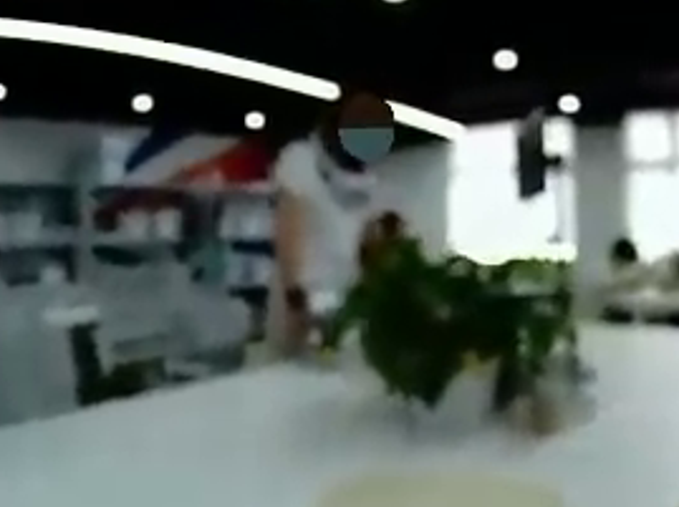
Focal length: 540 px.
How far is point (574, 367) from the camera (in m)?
0.856
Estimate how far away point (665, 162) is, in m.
4.786
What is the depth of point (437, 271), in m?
0.809
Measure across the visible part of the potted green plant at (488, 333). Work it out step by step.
Physical span ≈ 37.9 cm
Opposite edges: (338, 311), (570, 346)
Span in pixels = √((570 − 338)² + (346 − 311)²) = 235 px
